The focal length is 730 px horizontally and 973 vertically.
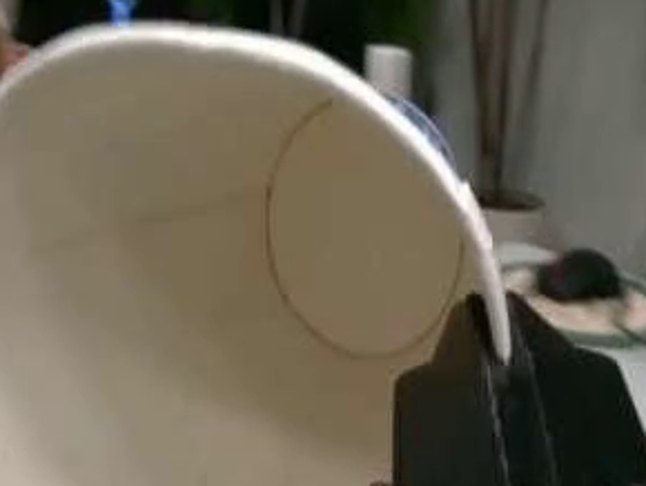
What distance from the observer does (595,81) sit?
2577 mm

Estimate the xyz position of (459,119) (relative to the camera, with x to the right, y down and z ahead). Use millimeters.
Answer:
(577, -381, 2993)

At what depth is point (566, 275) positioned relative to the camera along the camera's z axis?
778mm

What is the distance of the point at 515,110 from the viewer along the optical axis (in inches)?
107.82

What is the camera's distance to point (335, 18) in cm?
226.4

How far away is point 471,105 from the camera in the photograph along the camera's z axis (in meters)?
2.952

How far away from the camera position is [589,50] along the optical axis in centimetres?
258.2

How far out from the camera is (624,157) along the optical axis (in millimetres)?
2522

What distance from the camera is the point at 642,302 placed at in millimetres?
788

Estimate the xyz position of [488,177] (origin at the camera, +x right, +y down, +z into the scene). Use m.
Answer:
(0.619, -0.180, 2.639)

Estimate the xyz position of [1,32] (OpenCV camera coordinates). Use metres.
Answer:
(-0.790, -0.386, 1.957)

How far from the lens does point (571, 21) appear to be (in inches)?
103.22
